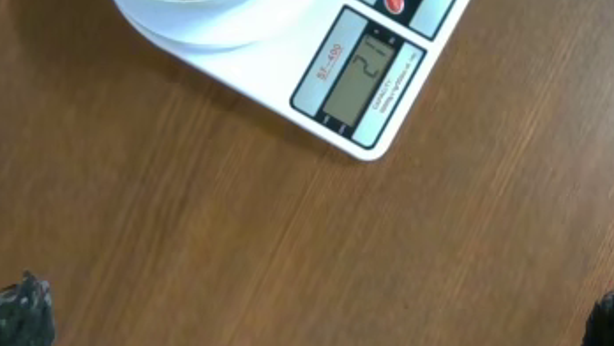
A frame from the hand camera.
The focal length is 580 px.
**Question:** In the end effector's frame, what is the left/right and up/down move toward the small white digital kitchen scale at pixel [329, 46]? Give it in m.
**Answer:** right by 0.001, down by 0.037

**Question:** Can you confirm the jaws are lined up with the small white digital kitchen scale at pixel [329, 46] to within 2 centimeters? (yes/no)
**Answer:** no

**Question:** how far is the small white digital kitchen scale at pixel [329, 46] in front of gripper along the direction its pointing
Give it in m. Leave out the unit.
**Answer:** 0.248

